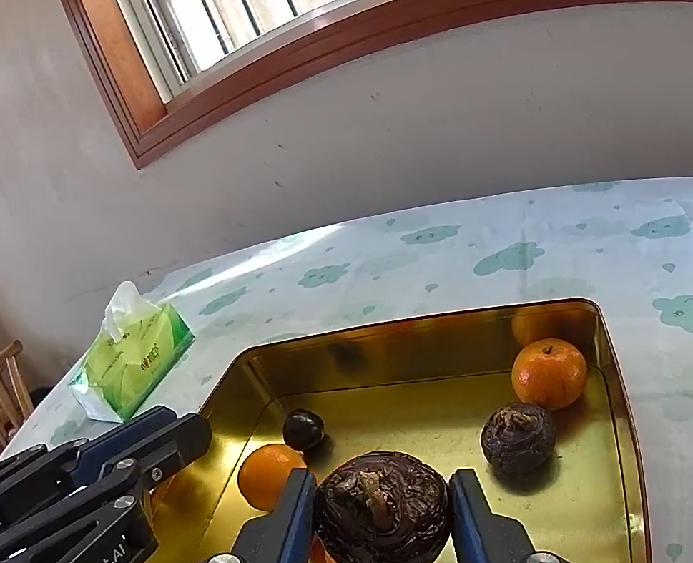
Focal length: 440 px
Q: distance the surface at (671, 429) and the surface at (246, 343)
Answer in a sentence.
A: The distance is about 14.4 inches.
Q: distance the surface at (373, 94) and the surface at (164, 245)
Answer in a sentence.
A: The distance is about 24.7 inches.
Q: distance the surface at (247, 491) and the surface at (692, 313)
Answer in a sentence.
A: The distance is about 11.9 inches.
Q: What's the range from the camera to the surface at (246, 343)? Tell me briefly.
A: About 16.7 inches from the camera.
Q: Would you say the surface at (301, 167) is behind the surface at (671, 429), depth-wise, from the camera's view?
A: Yep.
